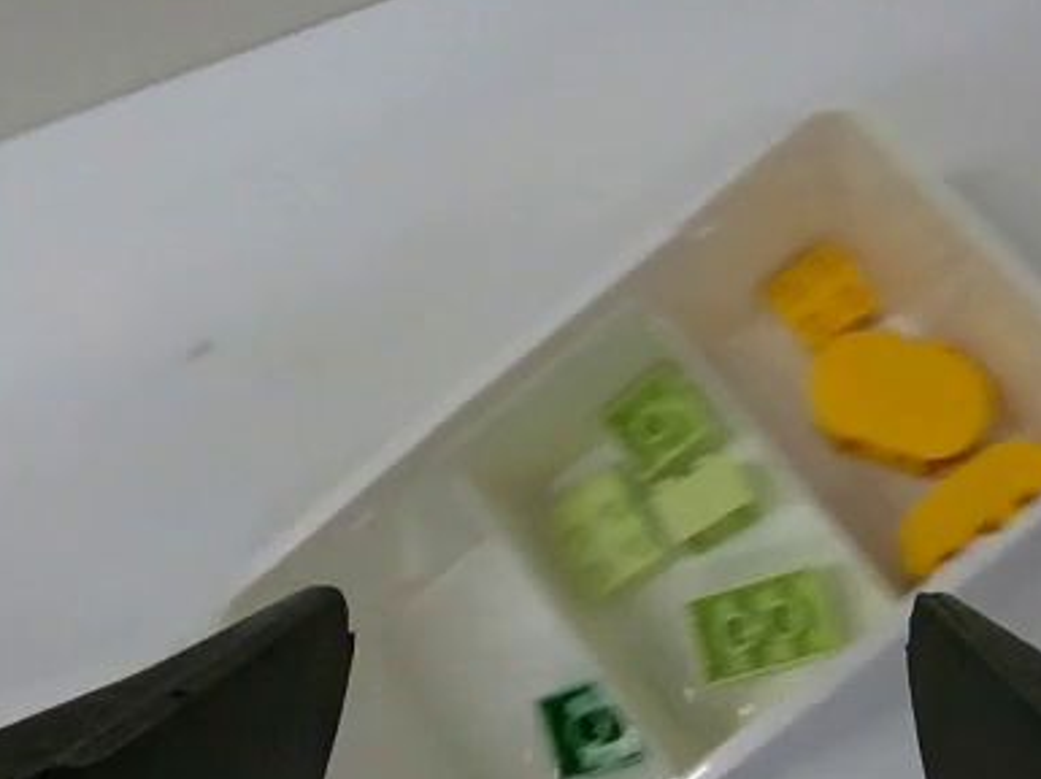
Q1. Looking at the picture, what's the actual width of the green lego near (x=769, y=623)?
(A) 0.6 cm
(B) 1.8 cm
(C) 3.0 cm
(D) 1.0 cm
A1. C

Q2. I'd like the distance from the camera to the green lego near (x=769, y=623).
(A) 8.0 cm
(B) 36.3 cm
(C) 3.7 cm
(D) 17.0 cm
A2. B

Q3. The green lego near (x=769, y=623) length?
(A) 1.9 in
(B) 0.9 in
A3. A

